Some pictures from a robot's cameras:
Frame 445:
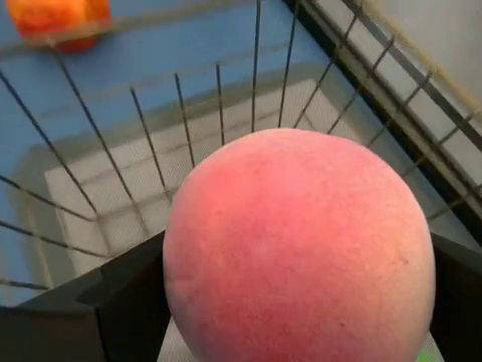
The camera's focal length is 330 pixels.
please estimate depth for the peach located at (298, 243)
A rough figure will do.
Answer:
Its depth is about 7 cm.
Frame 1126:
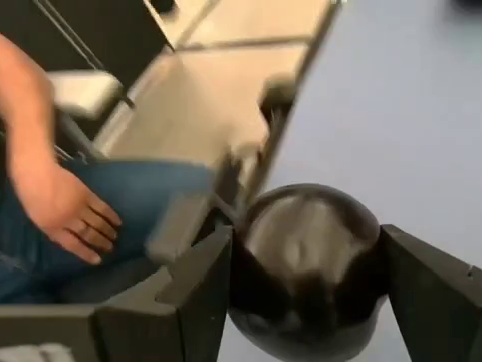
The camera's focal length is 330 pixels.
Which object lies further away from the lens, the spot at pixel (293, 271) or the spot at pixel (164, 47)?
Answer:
The spot at pixel (164, 47) lies farther out.
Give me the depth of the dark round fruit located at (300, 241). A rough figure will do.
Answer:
Around 8 cm.
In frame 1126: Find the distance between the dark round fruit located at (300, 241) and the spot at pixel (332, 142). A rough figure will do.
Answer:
Somewhere around 17 cm.
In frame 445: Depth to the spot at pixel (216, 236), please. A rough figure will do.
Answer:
Its depth is about 7 cm.
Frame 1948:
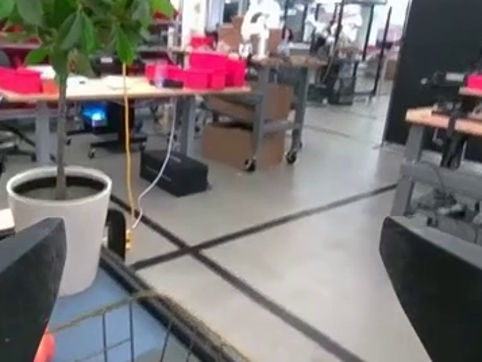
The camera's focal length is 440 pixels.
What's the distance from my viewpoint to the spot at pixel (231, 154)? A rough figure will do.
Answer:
Approximately 358 cm.
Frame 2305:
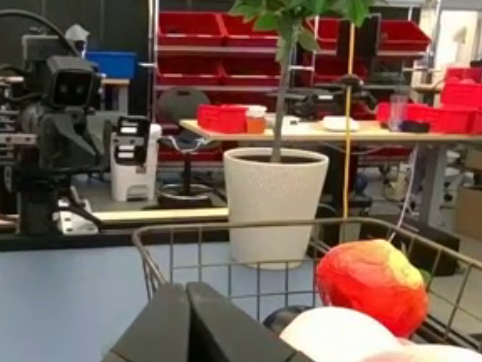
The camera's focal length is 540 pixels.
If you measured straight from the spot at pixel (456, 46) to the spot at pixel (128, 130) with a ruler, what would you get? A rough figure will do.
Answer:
roughly 511 cm
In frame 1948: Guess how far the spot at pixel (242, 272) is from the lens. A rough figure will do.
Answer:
I'd estimate 213 cm.
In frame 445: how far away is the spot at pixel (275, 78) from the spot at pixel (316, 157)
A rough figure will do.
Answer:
I'd say 24 cm.
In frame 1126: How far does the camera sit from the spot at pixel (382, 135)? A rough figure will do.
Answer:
It's about 22 cm away.
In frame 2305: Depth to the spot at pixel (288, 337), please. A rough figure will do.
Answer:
I'd estimate 30 cm.
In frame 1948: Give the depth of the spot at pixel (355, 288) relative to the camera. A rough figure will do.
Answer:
Estimated at 215 cm.
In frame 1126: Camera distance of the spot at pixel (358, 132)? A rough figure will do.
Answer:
24 cm from the camera.
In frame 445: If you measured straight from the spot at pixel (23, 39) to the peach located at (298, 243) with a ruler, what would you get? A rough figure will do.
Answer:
The distance is about 34 cm.
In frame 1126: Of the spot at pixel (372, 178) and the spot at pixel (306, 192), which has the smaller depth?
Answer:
I'd say the spot at pixel (306, 192).
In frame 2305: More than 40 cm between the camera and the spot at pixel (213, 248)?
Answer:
yes
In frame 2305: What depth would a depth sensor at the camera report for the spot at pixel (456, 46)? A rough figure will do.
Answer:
It's roughly 521 cm from the lens.
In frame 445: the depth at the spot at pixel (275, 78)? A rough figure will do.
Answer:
Estimated at 30 cm.
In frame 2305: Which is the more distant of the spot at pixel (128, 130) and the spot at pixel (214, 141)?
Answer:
The spot at pixel (214, 141) is the farther one.
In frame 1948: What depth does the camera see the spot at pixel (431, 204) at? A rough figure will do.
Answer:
Looks like 251 cm.
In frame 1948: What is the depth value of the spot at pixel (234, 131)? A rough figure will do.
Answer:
About 352 cm from the camera.
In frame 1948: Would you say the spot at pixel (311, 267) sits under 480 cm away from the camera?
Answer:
yes
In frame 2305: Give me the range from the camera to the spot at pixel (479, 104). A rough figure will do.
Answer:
287 cm.
